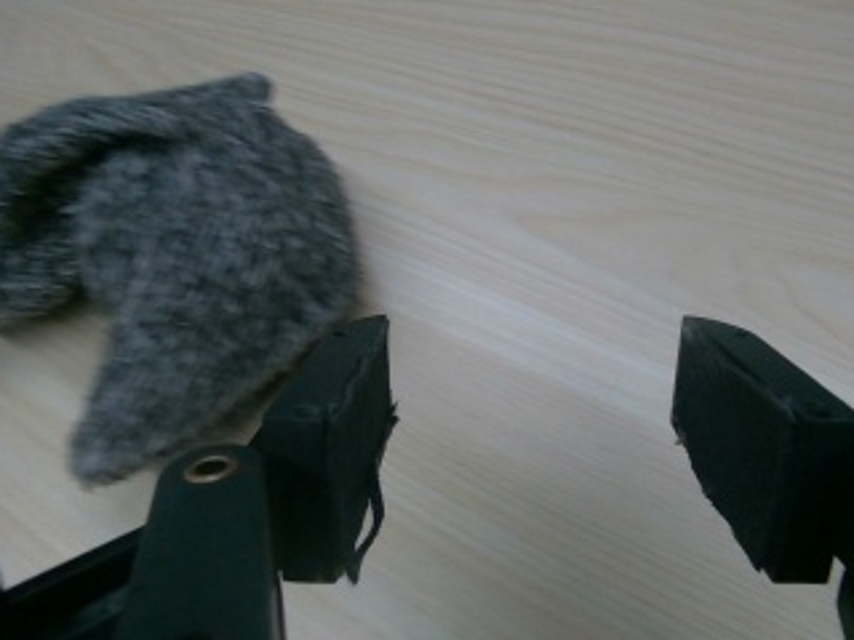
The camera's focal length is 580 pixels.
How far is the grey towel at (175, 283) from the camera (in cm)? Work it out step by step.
Real size ≈ 10.1 cm
Endpoints: (39, 113), (262, 392)
Size in the image = √((262 - 39)² + (392 - 113)²) = 357 px
Distance = focal length · real size / size in the image = 580 · 10.1 / 357 = 16.4 cm
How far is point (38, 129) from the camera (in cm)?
16.2
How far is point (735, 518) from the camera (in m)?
0.082
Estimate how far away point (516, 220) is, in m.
0.210
